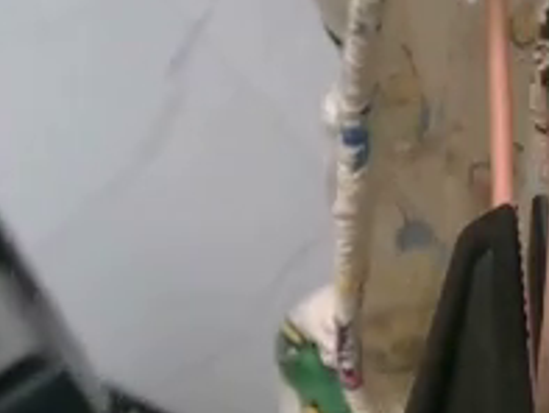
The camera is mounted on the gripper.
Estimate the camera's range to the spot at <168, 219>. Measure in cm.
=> 141.9 cm
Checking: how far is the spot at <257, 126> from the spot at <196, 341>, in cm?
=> 40.4 cm
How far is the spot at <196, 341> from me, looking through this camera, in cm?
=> 128.1 cm
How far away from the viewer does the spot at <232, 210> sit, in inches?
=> 55.8 in
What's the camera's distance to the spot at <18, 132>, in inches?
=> 61.3 in
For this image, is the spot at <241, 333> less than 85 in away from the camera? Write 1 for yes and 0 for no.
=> 1
